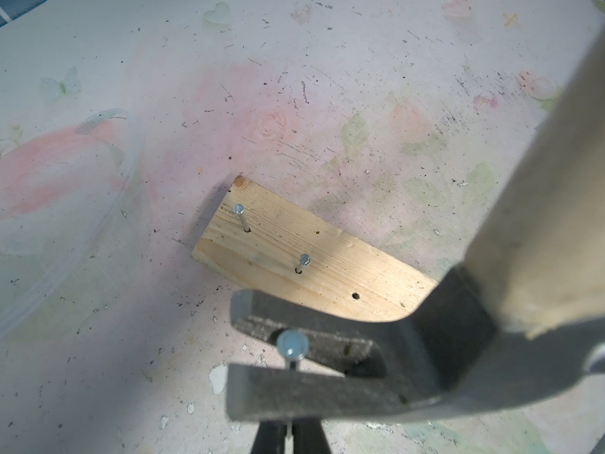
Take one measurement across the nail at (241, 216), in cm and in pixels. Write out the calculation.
Real span ≈ 2.4 cm
Edge pixels: (235, 204), (249, 231)
Apparent span = √((249 − 235)² + (231 − 204)²) = 30 px
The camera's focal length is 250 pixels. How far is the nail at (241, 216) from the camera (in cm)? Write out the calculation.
Distance from the camera = focal length × real span ÷ apparent span = 250 × 2.4 ÷ 30 = 20.0 cm
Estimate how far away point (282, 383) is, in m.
0.061
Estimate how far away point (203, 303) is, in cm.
23.3
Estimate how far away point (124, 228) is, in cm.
24.7
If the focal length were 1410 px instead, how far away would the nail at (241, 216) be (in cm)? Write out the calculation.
Distance from the camera = focal length × real span ÷ apparent span = 1410 × 2.4 ÷ 30 = 112.8 cm
